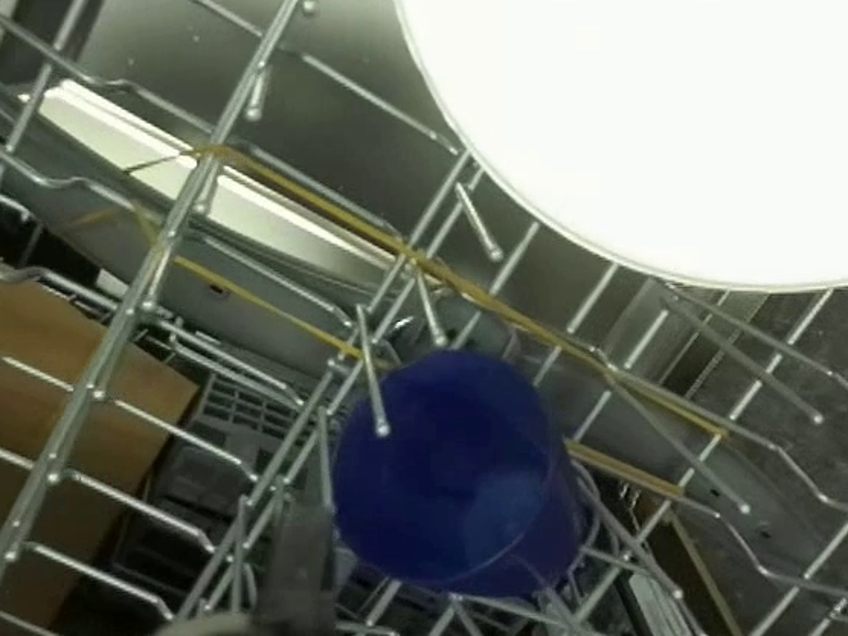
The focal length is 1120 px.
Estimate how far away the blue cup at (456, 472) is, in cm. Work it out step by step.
Actual span ≈ 7.7 cm
Edge pixels: (456, 351), (456, 591)
Apparent span = 591 - 351 = 240 px
Distance from the camera = focal length * actual span / apparent span = 1120 * 7.7 / 240 = 35.9 cm
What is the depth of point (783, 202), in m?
0.274
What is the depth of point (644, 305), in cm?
40.7
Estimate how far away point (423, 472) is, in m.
0.360
